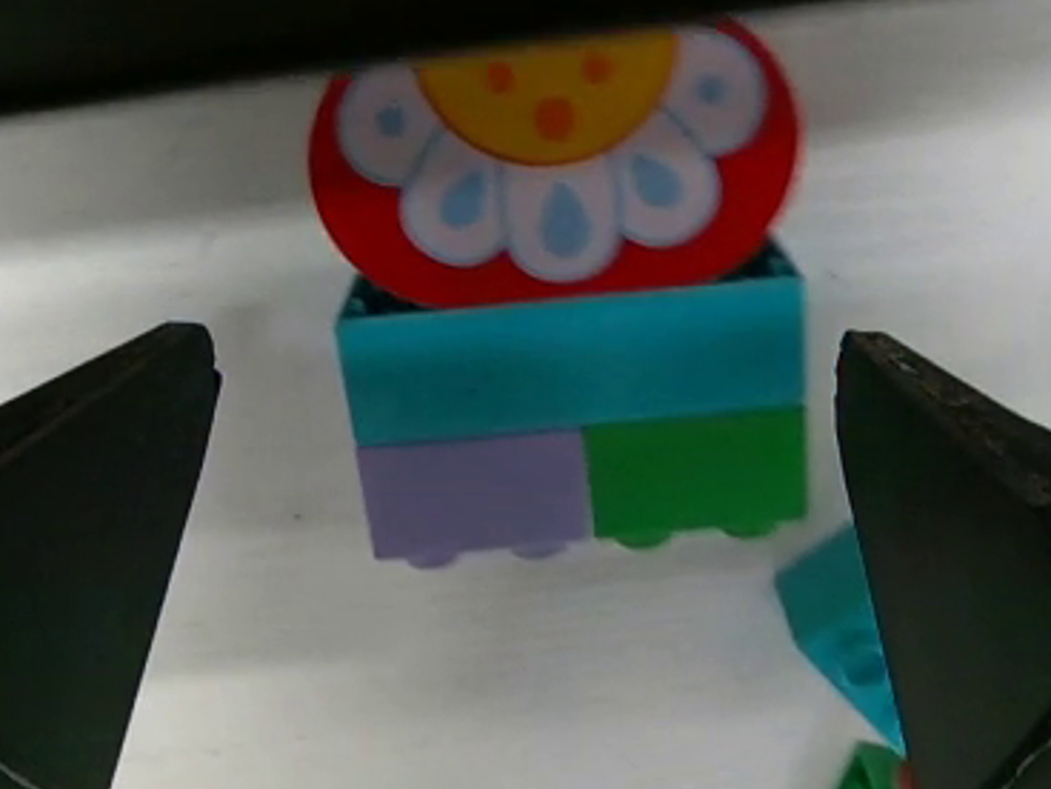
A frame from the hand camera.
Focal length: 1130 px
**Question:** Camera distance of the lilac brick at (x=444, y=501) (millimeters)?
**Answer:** Roughly 159 millimeters

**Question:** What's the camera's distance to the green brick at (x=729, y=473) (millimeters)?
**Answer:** Roughly 159 millimeters

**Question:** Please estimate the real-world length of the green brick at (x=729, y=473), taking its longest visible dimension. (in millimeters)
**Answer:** Roughly 30 millimeters

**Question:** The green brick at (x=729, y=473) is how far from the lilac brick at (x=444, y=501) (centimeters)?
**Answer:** Roughly 4.1 centimeters

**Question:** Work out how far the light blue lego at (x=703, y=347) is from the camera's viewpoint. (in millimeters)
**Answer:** Roughly 153 millimeters

